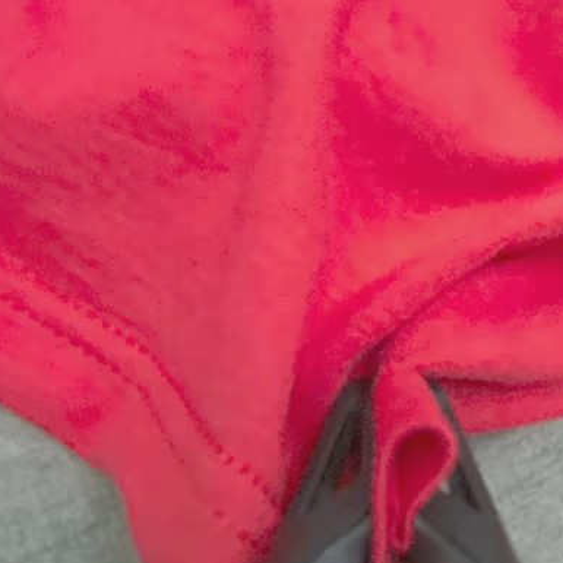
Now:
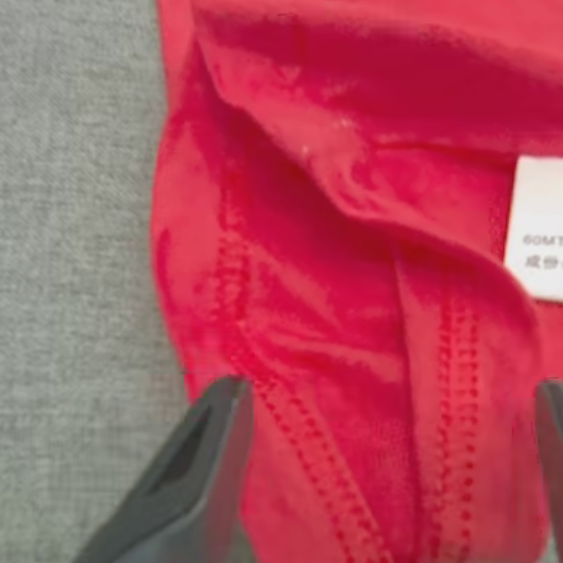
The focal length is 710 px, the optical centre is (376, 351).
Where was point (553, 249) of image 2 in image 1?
out of view
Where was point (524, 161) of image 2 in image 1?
out of view
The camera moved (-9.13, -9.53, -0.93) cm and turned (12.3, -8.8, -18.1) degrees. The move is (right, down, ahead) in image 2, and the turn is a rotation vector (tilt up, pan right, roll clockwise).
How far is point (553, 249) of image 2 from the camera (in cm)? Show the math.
In image 1: out of view, so can't triangulate
Depth: about 12.9 cm
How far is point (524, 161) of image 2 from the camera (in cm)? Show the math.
In image 1: out of view, so can't triangulate
Depth: about 14.0 cm
